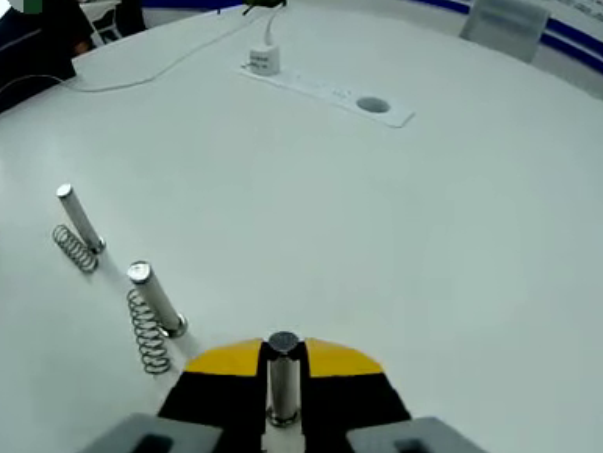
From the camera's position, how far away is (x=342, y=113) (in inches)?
14.01

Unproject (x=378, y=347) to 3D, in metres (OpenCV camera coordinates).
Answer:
(0.044, 0.069, 0.175)

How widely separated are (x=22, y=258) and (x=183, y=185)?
0.157 meters

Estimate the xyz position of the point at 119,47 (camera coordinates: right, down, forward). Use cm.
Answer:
(-41.5, -39.7, 58.5)

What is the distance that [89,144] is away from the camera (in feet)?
1.003

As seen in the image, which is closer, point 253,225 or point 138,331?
point 138,331

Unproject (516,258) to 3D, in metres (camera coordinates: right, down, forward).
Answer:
(0.166, 0.030, 0.216)

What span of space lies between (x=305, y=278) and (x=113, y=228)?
0.151m

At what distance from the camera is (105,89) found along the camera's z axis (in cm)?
41.4

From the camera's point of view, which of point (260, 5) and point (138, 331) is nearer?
point (138, 331)

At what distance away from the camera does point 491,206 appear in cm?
25.5

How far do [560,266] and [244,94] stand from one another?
39.2 centimetres

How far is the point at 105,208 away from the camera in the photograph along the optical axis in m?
0.240

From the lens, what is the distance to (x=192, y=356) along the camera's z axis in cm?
16.6

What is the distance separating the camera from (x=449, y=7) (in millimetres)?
1491

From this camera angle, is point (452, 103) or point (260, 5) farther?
point (260, 5)

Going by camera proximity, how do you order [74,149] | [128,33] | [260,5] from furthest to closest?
[128,33], [260,5], [74,149]

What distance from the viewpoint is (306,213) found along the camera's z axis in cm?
24.6

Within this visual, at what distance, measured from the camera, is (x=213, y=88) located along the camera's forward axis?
1.303 feet

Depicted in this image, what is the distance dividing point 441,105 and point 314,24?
0.459 m

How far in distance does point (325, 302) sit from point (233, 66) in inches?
16.01

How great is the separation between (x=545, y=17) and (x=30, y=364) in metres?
1.650

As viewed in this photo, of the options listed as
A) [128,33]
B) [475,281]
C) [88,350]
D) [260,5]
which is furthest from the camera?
[128,33]
